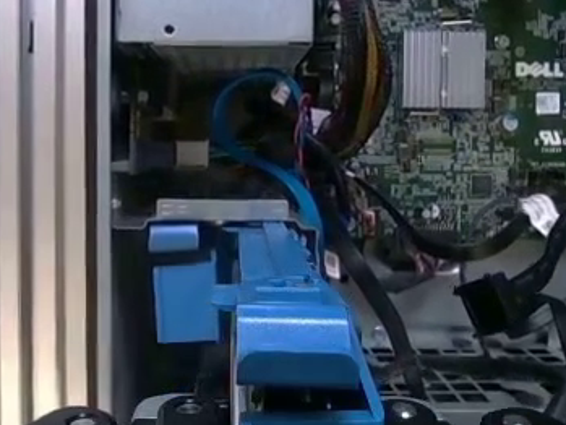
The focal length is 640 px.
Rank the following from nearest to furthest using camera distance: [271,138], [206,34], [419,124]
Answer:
[206,34] < [271,138] < [419,124]

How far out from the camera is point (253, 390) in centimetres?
11.4

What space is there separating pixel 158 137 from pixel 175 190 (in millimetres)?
28

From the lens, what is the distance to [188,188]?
0.844ft

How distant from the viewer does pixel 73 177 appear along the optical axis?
0.363 m

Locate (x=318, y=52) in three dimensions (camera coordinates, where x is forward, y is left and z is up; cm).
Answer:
(33.4, -1.8, 8.4)

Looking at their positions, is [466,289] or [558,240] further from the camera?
[558,240]

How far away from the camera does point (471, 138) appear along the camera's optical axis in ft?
1.162

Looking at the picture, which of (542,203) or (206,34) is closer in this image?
(206,34)

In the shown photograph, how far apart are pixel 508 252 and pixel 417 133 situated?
0.282ft

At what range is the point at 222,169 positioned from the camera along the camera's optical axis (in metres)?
0.275

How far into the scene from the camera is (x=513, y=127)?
1.143ft

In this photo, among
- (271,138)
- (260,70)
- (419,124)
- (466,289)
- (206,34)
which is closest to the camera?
(466,289)

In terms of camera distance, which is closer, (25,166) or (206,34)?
(206,34)

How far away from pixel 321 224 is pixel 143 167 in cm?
8.0

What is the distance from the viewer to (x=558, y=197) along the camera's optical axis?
35.7 cm

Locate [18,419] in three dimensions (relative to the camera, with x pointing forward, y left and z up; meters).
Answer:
(0.373, 0.156, -0.122)

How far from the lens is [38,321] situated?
0.369m

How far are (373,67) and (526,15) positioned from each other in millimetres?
131

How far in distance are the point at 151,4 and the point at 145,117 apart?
0.154 feet

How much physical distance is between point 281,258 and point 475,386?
0.574 feet

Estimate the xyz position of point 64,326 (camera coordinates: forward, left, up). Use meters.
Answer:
(0.370, 0.129, -0.067)

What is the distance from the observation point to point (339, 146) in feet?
0.939
